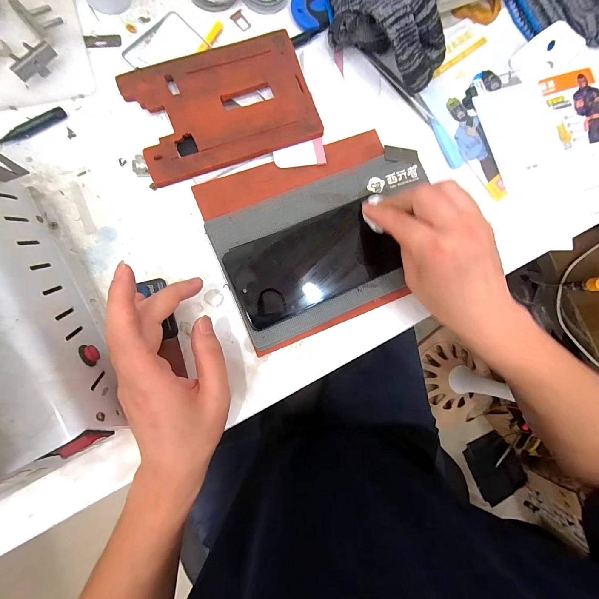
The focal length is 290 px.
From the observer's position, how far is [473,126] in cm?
31.4

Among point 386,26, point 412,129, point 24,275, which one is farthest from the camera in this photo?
point 412,129

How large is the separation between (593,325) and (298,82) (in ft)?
2.19

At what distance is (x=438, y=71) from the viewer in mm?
313

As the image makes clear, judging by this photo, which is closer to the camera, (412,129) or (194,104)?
(194,104)

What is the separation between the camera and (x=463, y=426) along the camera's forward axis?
3.480 feet

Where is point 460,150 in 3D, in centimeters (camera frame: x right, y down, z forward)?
(17.0, -15.8, 30.8)

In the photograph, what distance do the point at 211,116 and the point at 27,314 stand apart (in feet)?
0.73

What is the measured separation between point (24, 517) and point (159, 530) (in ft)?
0.39

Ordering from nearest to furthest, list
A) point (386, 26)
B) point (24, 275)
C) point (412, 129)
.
point (24, 275) → point (386, 26) → point (412, 129)

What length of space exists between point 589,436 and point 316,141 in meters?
0.35

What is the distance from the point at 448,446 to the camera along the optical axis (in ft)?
3.52

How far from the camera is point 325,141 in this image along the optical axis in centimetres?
29.0

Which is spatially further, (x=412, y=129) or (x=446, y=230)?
(x=412, y=129)

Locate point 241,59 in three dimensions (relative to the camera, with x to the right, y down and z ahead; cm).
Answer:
(-5.6, -23.2, 28.1)

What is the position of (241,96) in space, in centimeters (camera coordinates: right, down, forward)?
(-5.7, -19.9, 28.5)

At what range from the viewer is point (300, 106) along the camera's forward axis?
0.928 feet

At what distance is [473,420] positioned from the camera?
1.04m

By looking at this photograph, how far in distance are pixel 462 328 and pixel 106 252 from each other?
1.030 ft

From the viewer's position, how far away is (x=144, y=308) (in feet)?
0.66

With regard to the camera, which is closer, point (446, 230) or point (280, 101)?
point (446, 230)

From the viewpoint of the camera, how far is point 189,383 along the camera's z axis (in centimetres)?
20.7

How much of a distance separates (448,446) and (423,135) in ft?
3.71
